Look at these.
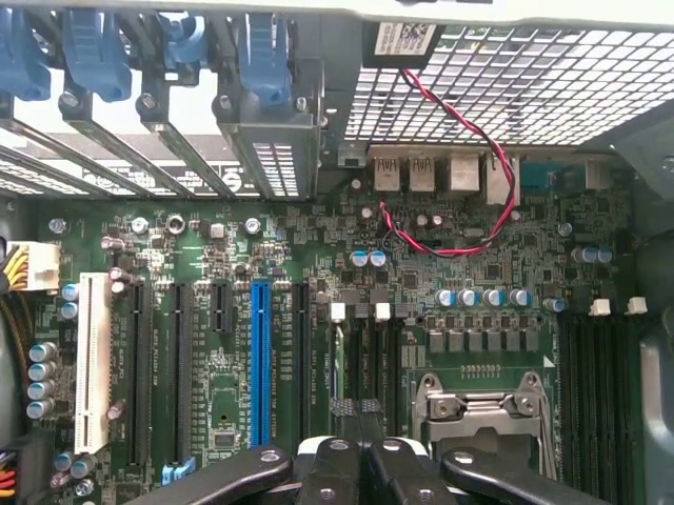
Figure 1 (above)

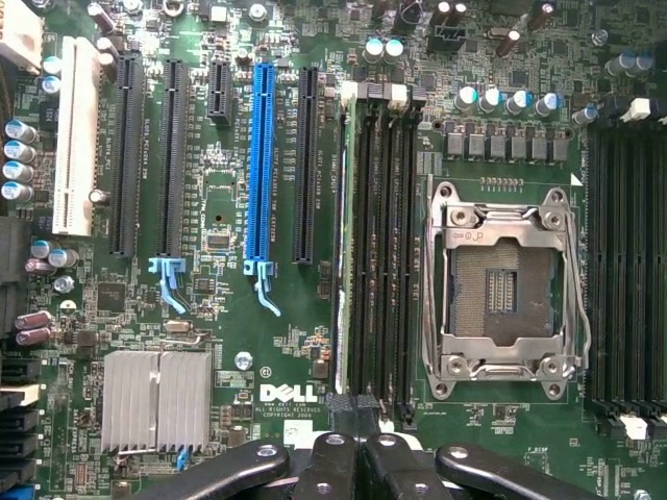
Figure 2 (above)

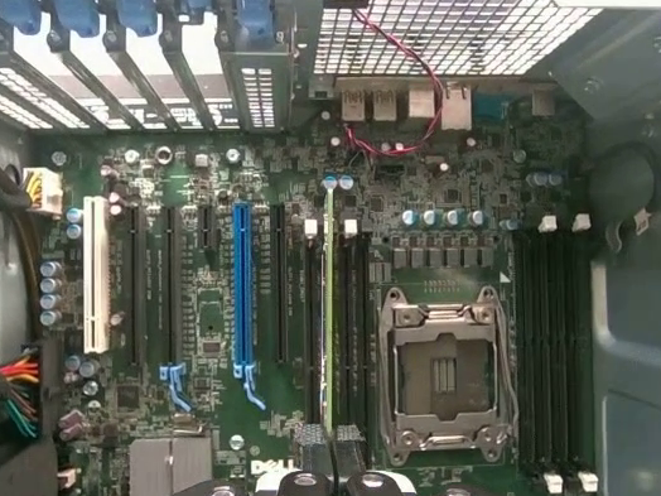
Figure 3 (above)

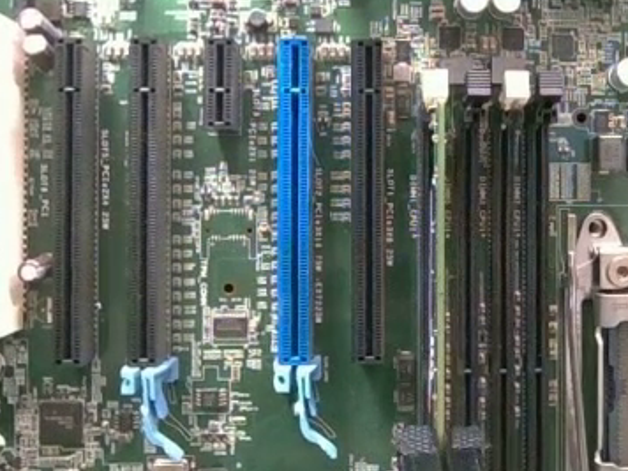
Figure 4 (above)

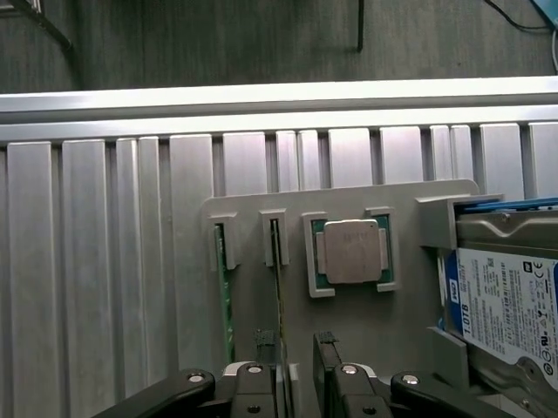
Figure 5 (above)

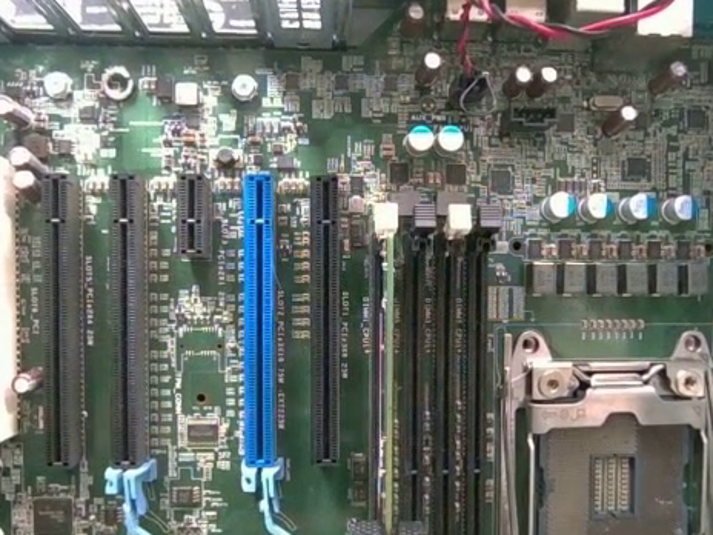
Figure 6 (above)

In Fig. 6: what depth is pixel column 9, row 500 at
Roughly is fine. 187 mm
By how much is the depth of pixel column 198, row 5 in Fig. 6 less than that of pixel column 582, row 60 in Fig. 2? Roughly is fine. 30 mm
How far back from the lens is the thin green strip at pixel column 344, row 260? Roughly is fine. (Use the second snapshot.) 190 mm
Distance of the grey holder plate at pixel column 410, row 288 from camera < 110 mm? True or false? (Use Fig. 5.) false
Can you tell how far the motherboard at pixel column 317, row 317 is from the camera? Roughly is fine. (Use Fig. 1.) 218 mm
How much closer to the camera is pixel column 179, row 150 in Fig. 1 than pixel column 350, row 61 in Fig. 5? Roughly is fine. 1000 mm
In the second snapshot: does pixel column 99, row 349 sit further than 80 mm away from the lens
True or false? true
